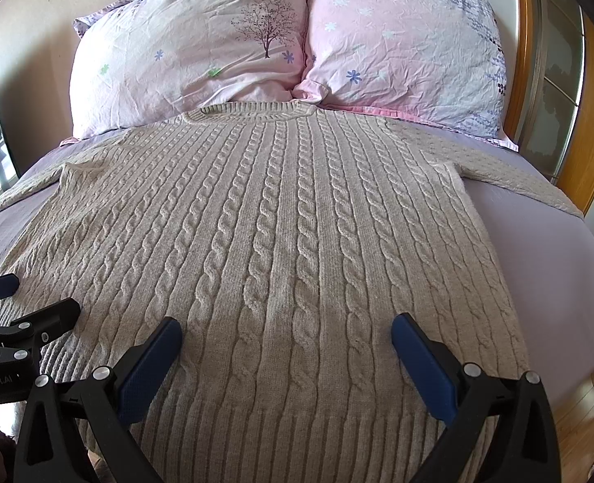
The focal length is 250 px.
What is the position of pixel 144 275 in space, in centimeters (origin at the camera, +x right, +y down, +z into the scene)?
(-9.5, 2.1, 13.7)

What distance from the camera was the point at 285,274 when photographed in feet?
0.47

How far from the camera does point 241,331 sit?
0.12 metres

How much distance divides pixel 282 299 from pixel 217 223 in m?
0.08

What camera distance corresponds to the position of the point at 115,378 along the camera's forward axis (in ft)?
0.19

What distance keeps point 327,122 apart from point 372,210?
0.22m

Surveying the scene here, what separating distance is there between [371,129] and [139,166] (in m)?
0.31

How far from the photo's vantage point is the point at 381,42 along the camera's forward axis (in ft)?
1.03

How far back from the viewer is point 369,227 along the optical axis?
174 mm

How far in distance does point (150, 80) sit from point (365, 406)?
538mm

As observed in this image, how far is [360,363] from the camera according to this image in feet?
0.35

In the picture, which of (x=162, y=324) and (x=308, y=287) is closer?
(x=162, y=324)

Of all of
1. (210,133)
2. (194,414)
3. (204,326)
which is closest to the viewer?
(194,414)

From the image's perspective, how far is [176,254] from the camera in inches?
5.94

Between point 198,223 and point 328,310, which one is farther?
point 198,223

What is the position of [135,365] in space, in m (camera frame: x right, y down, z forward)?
(-0.055, 0.043, 0.066)

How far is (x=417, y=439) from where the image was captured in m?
0.08

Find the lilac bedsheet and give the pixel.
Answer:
[542, 258]
